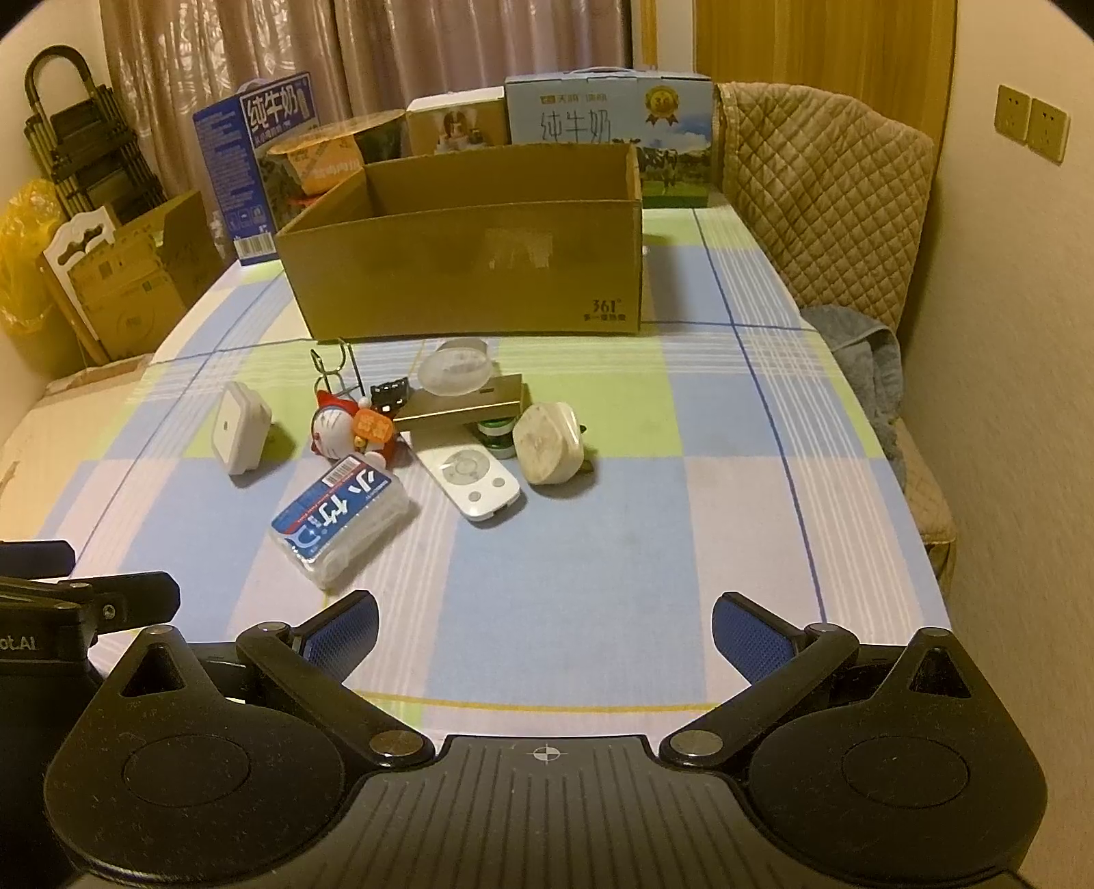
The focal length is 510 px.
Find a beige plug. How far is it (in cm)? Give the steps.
Location: (548, 443)
Endpoints: (545, 402), (552, 485)
Apparent size = sqrt((552 - 545)^2 + (485 - 402)^2) = 83 px
Physical size ≈ 5.2 cm
Distance = focal length * physical size / apparent size = 510 * 5.2 / 83 = 32.0 cm
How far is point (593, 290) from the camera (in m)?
0.411
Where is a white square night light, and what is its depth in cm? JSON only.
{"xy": [239, 427], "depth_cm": 33.7}
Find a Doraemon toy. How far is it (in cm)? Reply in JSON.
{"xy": [336, 427], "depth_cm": 33.8}
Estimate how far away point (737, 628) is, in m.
0.113
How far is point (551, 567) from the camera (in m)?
0.295
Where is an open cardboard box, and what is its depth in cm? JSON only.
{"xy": [472, 260], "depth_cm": 39.9}
